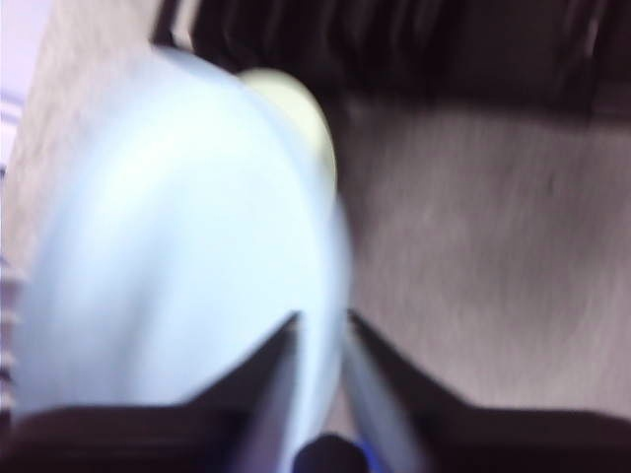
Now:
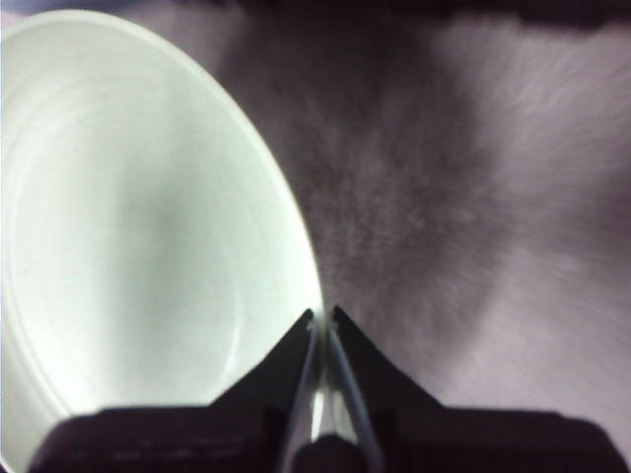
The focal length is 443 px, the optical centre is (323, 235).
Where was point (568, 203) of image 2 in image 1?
[433, 187]
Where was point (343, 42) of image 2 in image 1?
[327, 110]
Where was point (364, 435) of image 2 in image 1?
on the gripper
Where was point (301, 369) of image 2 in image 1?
on the gripper
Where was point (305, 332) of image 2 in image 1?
on the gripper
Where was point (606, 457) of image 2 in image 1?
on the gripper
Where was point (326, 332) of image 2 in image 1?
on the gripper
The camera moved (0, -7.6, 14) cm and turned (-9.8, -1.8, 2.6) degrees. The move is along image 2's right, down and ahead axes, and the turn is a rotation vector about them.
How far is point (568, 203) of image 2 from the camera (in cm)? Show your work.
In image 1: (433, 187)
Lens distortion: small
Corrected for the turn = (433, 187) rotated by (9.8, 1.8, -2.6) degrees = (448, 102)
Parallax in x = 448 - 568 = -120 px
Pixels from centre = 448 - 323 = 125 px
Depth = (focal length × move right - pixels from centre × move ahead) / parallax = (443 × 0 - 125 × 14) / (-120) = (0 - 1750) / (-120) = -1750 / (-120) = 14.6 cm
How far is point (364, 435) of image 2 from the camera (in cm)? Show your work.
In image 1: it moves with the camera, so can't triangulate
Depth by eye ≈ 7.7 cm
